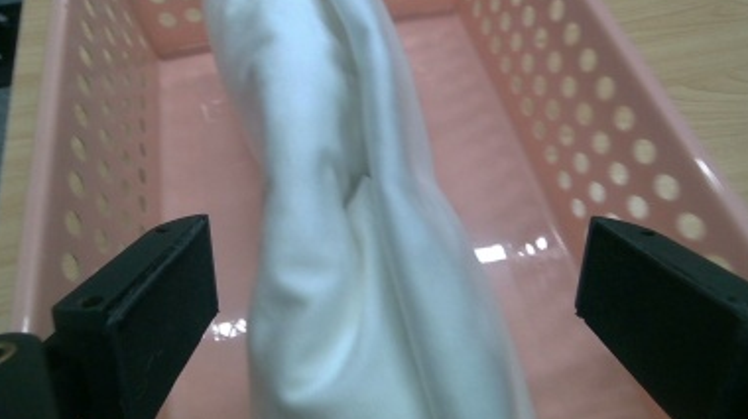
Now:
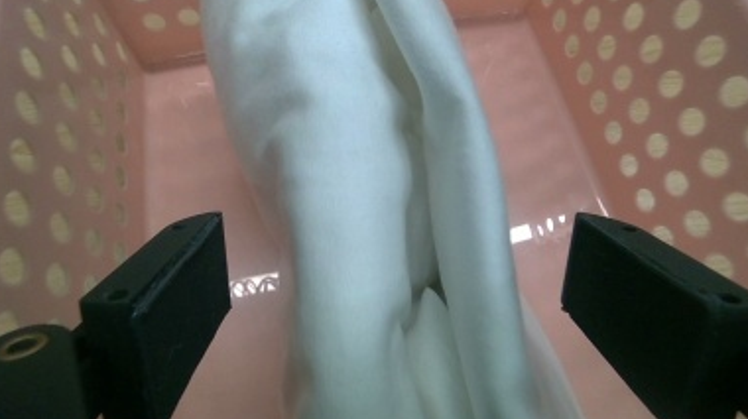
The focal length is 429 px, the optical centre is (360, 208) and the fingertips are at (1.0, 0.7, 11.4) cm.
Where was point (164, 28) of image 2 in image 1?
[175, 25]
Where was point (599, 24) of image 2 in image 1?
[500, 6]
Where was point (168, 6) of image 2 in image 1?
[177, 7]
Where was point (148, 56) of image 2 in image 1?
[163, 48]
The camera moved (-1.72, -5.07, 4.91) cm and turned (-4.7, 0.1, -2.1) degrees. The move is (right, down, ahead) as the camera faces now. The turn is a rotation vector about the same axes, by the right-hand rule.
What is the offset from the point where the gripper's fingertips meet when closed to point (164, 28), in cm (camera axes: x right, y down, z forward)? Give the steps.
In image 1: (175, 25)
Lens distortion: small
Without the rotation = (175, 25) rotated by (4.7, -0.1, 2.1) degrees = (174, -25)
Parallax in y = -25 - 28 = -53 px
Pixels from centre = -25 - 208 = -233 px
Depth = (focal length * move down - pixels from centre * move ahead) / parallax = (429 * (-5.07) - (-233) * 4.91) / (-53) = (-2175.03 - (-1144.03)) / (-53) = -1031 / (-53) = 19.5 cm
Right of the camera = (x - centre x) * depth / focal length = (164 - 360) * 19.5 / 429 = -8.9 cm
Down from the camera = (y - centre y) * depth / focal length = (28 - 208) * 19.5 / 429 = -8.2 cm
Offset = (right, down, depth) - fingertips = (-8.9, -8.2, 19.5) - (1.0, 0.7, 11.4) = (-9.9, -8.9, 8.1) cm
Between the fingers? no
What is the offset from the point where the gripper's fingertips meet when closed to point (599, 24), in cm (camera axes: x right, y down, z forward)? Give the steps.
In image 1: (500, 6)
Lens distortion: small
Without the rotation = (500, 6) rotated by (4.7, -0.1, 2.1) degrees = (513, -33)
Parallax in x = 513 - 599 = -86 px
Pixels from centre = 513 - 360 = 153 px
Depth = (focal length * move right - pixels from centre * move ahead) / parallax = (429 * (-1.72) - 153 * 4.91) / (-86) = (-737.88 - 751.23) / (-86) = -1489.11 / (-86) = 17.3 cm
Right of the camera: about 9.8 cm
Down from the camera: about -7.5 cm
Offset = (right, down, depth) - fingertips = (9.8, -7.5, 17.3) - (1.0, 0.7, 11.4) = (8.8, -8.2, 5.9) cm
Between the fingers? no
